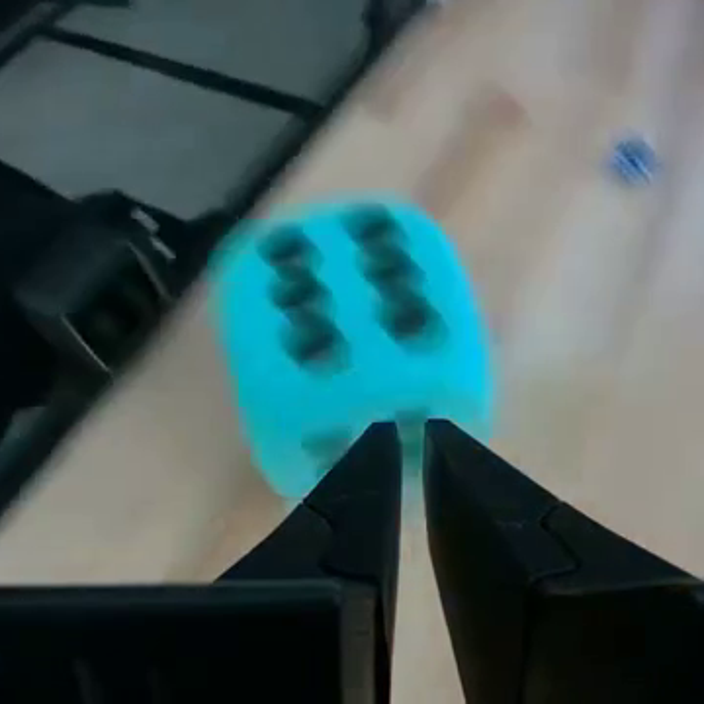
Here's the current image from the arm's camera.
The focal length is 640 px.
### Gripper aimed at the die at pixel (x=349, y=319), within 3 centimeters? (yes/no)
Yes

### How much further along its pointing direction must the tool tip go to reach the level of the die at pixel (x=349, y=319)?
That'd be 8.5 centimeters.

